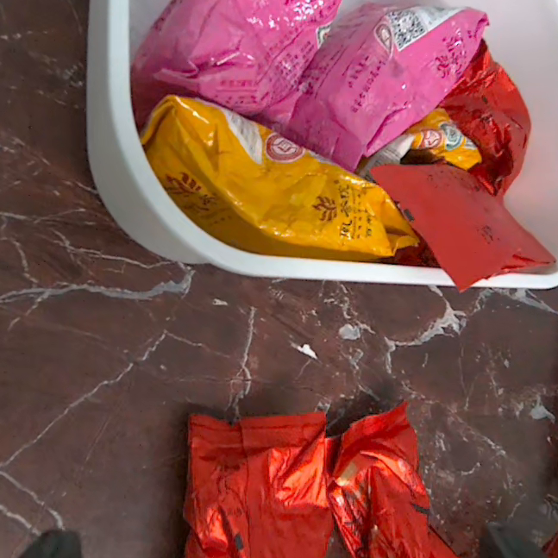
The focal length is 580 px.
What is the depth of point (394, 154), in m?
0.233
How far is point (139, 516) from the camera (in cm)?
20.8
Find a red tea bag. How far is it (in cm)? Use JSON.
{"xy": [259, 515], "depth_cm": 20.6}
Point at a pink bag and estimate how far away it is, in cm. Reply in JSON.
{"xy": [230, 44], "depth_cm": 19.2}
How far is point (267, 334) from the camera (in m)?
0.250
